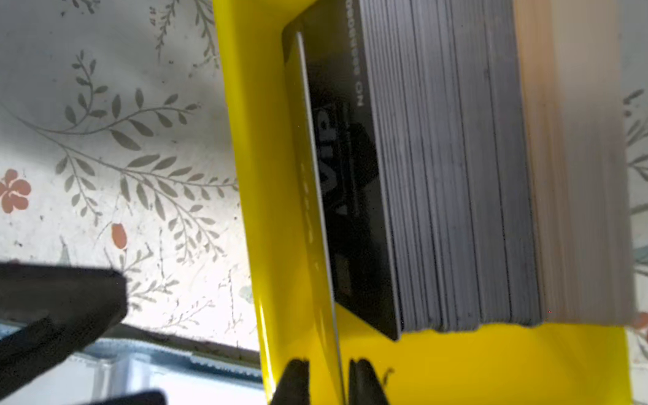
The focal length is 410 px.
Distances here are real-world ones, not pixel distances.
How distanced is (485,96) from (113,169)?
0.138 meters

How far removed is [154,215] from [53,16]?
0.267 ft

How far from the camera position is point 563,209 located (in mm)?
96

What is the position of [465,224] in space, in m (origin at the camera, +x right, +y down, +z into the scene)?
(0.034, 0.004, 0.100)

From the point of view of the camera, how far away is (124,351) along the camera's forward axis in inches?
6.64

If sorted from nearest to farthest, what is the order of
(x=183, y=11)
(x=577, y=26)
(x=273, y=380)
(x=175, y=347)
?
(x=577, y=26)
(x=273, y=380)
(x=183, y=11)
(x=175, y=347)

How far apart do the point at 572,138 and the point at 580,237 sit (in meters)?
0.022

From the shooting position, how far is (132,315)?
0.171m

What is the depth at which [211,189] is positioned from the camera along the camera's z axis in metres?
0.158

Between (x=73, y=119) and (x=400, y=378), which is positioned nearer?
(x=400, y=378)

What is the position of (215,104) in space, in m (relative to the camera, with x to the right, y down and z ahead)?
(-0.040, -0.035, 0.152)

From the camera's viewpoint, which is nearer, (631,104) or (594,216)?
(594,216)

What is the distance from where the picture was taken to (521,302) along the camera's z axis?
0.101 meters

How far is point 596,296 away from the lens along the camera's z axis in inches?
3.89

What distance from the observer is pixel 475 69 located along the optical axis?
0.309ft

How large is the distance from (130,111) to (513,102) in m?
0.135

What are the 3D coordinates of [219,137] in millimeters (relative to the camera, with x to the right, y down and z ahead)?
(-39, -23, 154)

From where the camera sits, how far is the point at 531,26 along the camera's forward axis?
0.091m

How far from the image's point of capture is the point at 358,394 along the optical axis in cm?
8.7

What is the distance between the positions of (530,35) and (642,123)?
0.242ft

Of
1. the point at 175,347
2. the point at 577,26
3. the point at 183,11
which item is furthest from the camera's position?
the point at 175,347

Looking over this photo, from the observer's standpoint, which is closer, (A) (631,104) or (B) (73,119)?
(A) (631,104)
